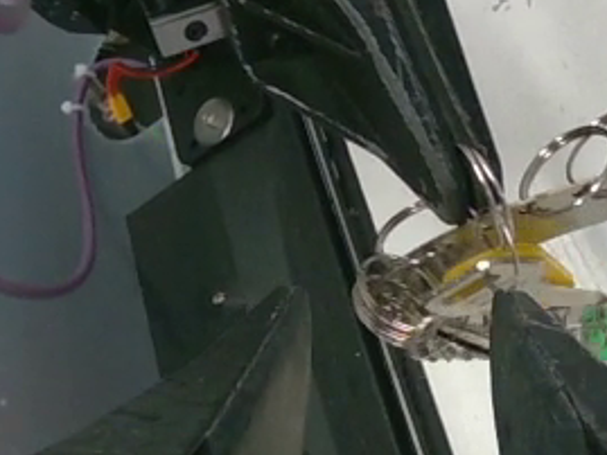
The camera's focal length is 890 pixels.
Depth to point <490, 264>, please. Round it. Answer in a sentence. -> It's 0.17 meters away.
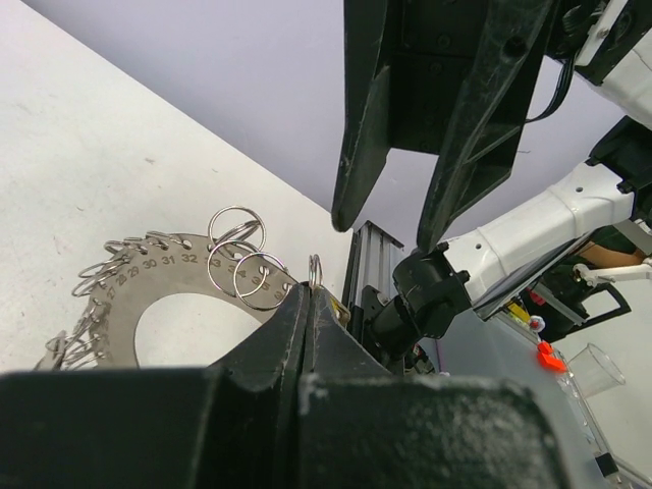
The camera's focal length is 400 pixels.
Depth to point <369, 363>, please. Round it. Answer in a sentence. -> It's 0.08 meters away.
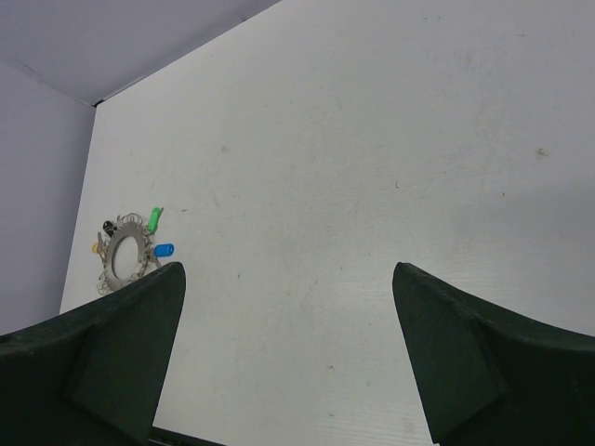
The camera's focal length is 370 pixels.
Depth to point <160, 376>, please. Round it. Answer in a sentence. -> It's 0.12 meters away.
